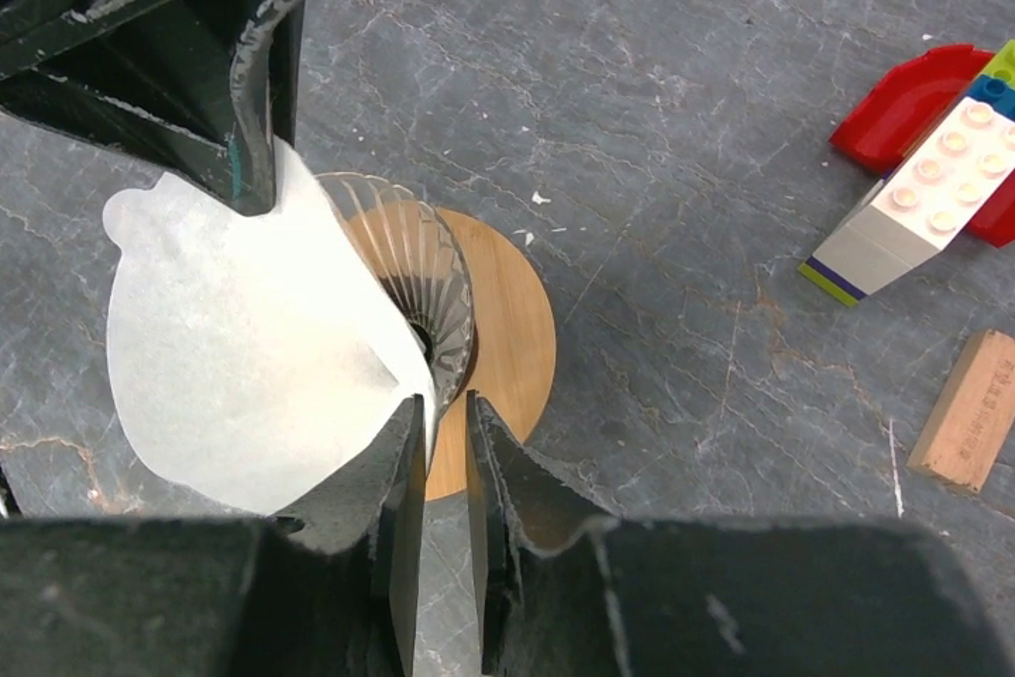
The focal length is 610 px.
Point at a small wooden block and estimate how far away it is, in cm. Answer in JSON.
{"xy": [995, 370], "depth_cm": 28.0}
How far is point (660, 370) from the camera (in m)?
0.316
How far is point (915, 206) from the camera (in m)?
0.241
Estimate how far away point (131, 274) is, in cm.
17.8
